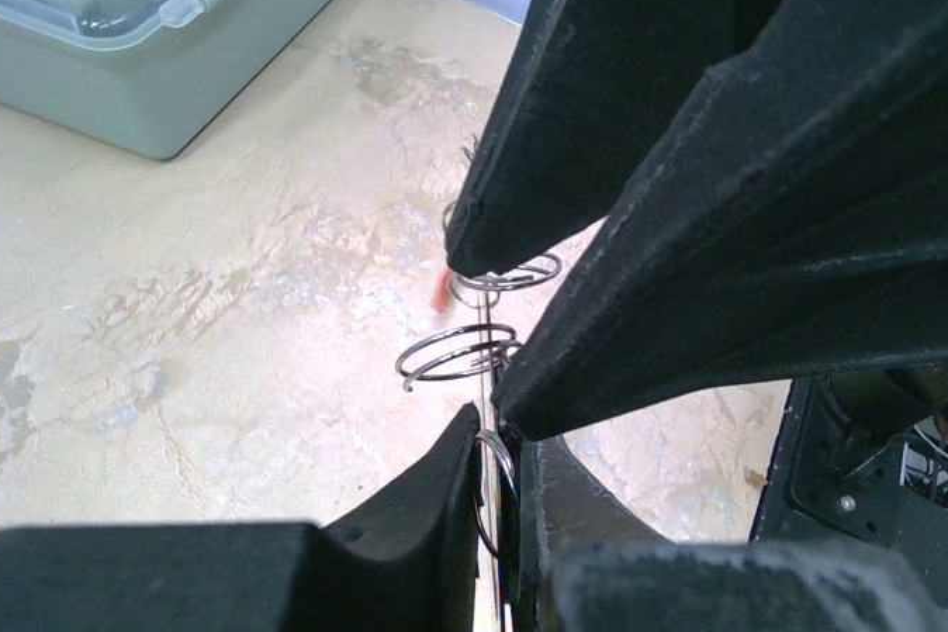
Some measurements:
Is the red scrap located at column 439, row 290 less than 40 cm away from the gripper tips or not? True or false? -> True.
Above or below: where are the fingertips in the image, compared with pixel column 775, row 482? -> Above.
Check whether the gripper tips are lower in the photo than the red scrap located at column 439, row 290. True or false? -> True.
